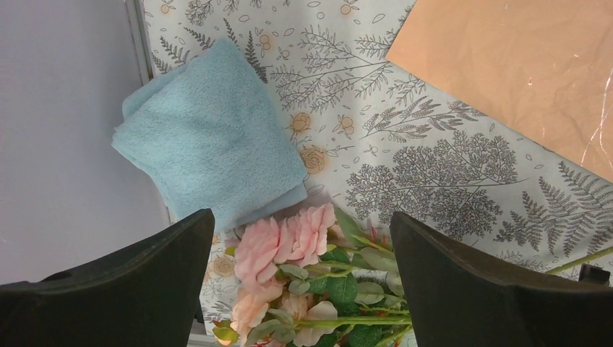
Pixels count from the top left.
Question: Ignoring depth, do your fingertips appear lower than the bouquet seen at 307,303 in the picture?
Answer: No.

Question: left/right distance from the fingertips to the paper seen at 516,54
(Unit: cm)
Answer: Close to 17 cm to the right.

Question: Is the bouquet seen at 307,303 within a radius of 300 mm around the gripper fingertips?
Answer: Yes

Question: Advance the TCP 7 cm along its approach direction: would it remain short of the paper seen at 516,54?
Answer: Yes

